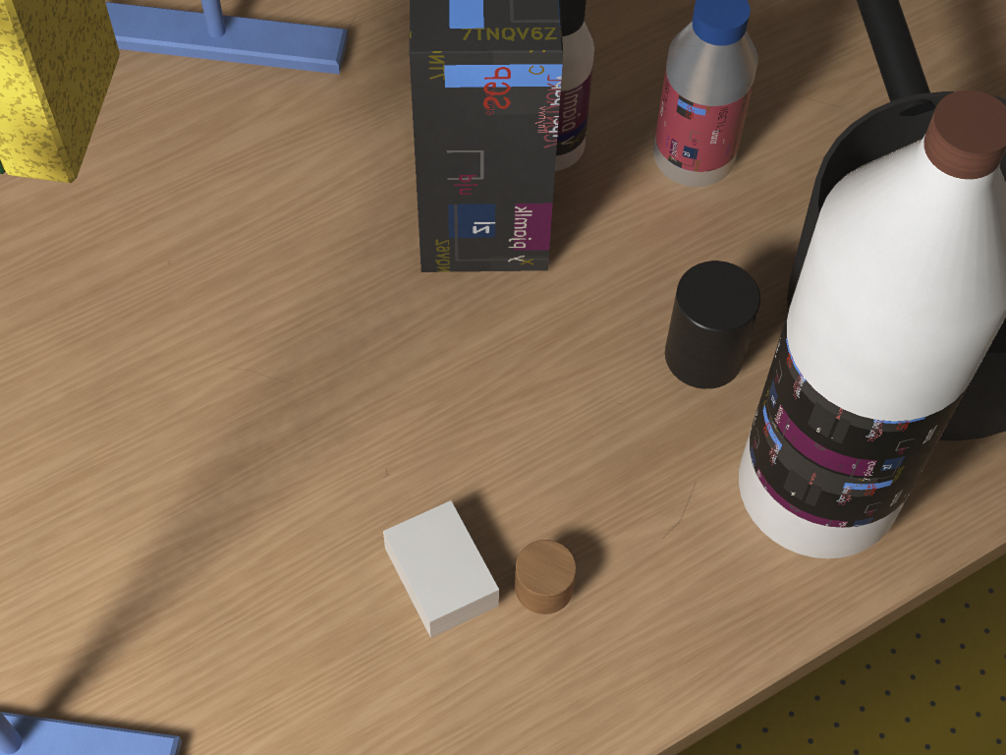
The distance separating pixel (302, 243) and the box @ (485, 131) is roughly 0.17m.
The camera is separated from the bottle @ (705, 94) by 0.89m.
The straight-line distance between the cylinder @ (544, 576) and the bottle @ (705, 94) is 0.28m.
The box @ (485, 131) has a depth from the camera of 0.82m.
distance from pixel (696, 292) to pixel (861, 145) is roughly 0.13m
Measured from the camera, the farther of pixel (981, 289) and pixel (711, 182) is pixel (711, 182).
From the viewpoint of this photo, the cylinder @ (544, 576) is 0.82m away.
